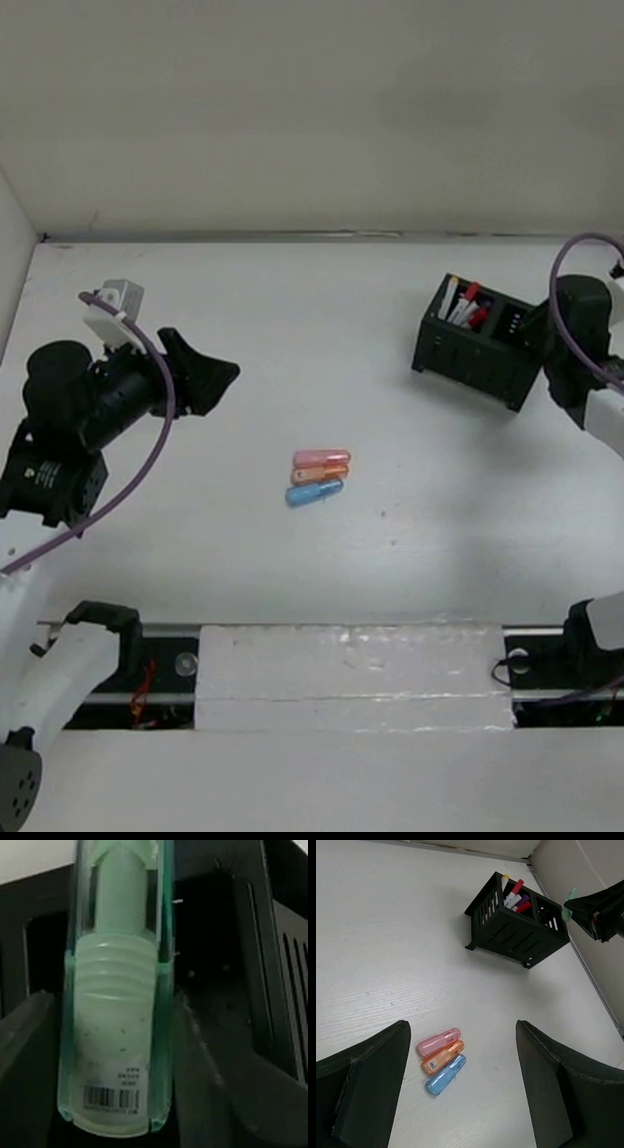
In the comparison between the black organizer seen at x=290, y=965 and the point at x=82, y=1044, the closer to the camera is the point at x=82, y=1044.
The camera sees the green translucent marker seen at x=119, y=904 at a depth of 13.8 centimetres.
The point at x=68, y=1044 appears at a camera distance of 14.0 centimetres.
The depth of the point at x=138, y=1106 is 13.9 centimetres.
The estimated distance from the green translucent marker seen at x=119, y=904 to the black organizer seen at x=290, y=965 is 6.7 centimetres.
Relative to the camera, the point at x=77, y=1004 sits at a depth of 13.9 centimetres.
